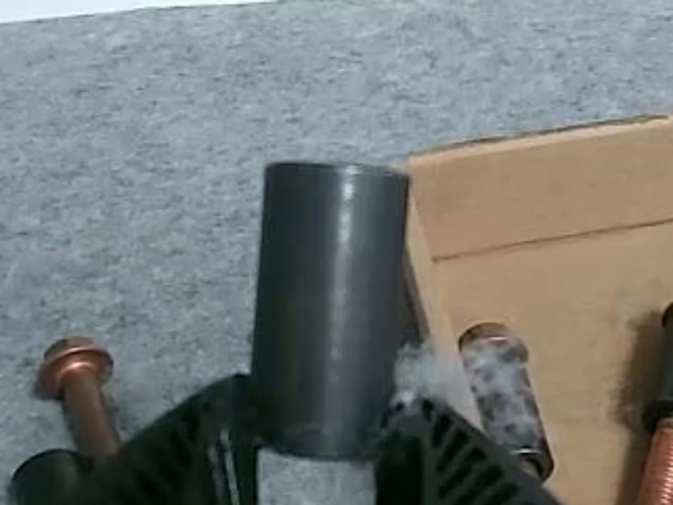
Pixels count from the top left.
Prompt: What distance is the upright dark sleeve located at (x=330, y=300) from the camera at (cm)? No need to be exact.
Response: Approximately 12 centimeters.

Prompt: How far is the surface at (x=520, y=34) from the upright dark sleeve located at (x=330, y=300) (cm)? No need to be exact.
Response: ~31 centimeters

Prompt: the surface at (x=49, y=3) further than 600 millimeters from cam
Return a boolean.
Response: false

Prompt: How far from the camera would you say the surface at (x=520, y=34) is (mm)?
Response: It's roughly 402 millimeters from the lens.

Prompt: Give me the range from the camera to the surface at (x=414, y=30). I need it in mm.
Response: 413 millimeters, roughly.

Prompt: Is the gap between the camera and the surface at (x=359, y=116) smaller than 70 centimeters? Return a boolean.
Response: true

